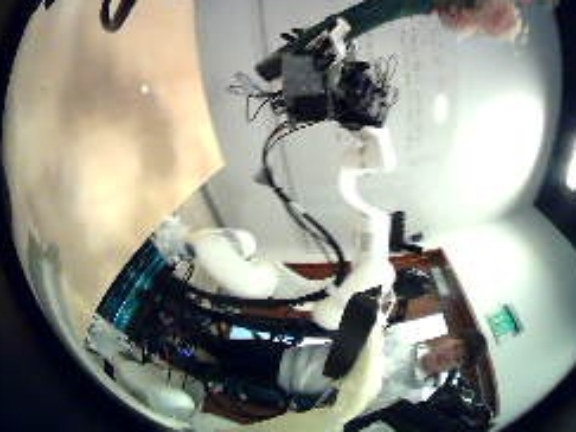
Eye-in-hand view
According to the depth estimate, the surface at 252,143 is 120.2 centimetres from the camera.
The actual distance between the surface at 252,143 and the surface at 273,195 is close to 44.6 centimetres.
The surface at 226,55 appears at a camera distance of 83.3 centimetres.
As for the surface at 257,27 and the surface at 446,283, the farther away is the surface at 446,283.
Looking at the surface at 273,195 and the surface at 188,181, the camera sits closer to the surface at 188,181.
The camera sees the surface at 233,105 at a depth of 104.8 centimetres.
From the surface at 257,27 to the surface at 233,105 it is 53.7 centimetres.
